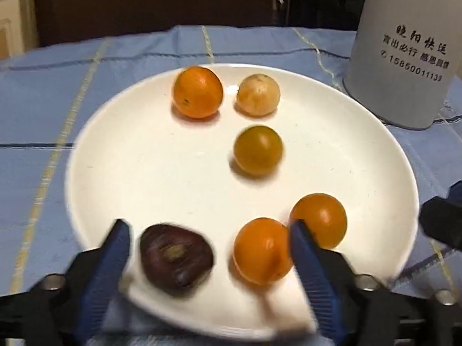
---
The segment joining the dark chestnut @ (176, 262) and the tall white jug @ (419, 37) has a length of 298 mm.
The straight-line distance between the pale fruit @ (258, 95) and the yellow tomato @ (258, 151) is 77 mm.
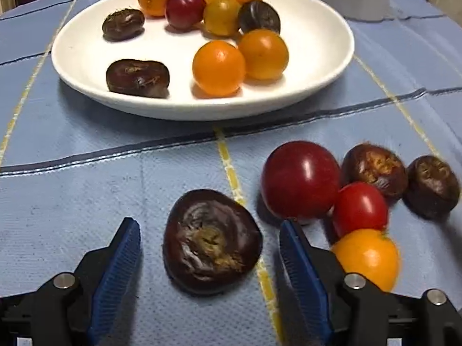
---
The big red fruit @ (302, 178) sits 121 mm from the camera.
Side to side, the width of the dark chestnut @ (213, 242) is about 41 mm.
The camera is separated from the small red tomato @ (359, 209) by 118 mm.
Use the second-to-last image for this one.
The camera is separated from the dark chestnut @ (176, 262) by 143 mm.
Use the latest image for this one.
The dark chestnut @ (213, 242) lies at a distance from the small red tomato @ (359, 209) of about 67 mm.
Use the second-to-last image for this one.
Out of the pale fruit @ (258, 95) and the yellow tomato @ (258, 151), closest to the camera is the yellow tomato.
